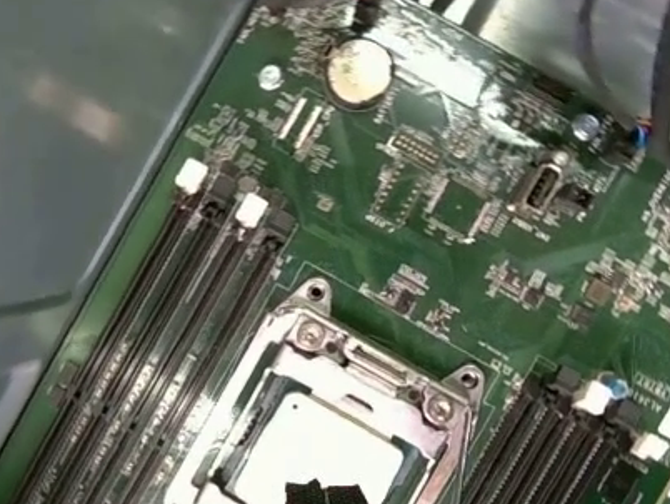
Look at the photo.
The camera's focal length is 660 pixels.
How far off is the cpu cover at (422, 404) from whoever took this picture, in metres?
Roughly 0.207 metres

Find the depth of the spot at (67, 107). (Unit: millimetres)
Roughly 131 millimetres

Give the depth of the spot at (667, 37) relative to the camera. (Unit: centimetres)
Roughly 16.0 centimetres

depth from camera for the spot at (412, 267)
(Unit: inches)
Roughly 8.4 inches

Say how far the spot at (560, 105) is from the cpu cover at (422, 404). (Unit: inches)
Roughly 4.1 inches

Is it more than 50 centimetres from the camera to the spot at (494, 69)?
No

